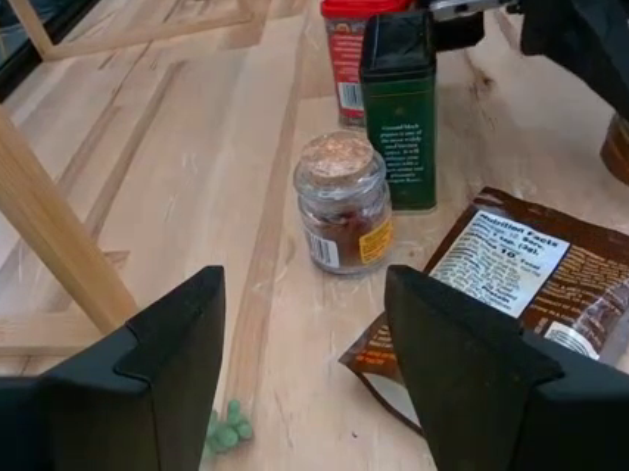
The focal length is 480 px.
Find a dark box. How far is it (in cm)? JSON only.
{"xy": [399, 109], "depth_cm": 20.4}
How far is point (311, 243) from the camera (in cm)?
22.2
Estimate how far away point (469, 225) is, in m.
0.22
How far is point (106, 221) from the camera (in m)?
0.30
